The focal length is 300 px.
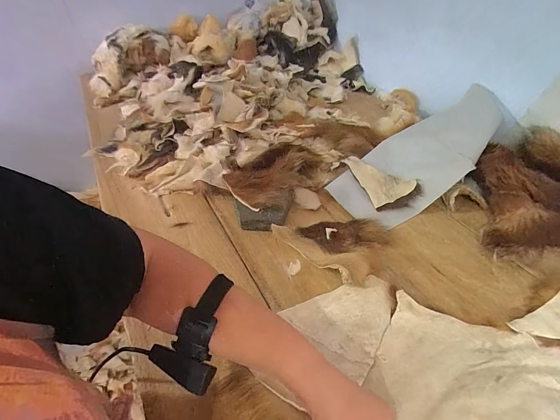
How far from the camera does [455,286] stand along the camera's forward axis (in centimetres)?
51.1

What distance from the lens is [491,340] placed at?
43.4cm

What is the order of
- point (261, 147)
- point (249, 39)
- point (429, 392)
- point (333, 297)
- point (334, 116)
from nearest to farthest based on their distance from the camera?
1. point (429, 392)
2. point (333, 297)
3. point (261, 147)
4. point (334, 116)
5. point (249, 39)

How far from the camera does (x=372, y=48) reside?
3.815 feet

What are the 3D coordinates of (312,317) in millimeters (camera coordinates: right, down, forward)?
(49, 165, 462)

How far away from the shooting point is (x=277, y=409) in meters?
0.329

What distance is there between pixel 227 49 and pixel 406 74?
2.417ft

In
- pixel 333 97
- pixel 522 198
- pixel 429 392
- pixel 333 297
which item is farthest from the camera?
pixel 333 97

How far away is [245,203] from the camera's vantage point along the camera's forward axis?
2.032 feet

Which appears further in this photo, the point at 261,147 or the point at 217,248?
the point at 261,147

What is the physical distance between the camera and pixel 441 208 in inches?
25.25

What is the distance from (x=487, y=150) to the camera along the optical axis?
0.649 m

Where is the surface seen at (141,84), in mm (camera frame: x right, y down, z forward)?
(-501, -455, 1084)

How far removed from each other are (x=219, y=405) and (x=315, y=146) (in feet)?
1.987

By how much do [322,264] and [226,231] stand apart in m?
0.210

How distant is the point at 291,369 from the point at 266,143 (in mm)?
592

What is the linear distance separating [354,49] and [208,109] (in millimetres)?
732

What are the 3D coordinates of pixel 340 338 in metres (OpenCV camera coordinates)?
(0.089, 0.188, 0.437)

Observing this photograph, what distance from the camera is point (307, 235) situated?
23.31 inches

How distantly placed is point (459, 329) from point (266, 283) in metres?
0.305

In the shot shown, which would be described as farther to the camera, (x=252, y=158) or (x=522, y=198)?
(x=252, y=158)

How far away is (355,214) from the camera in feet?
2.117

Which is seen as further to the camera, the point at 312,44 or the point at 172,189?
the point at 312,44
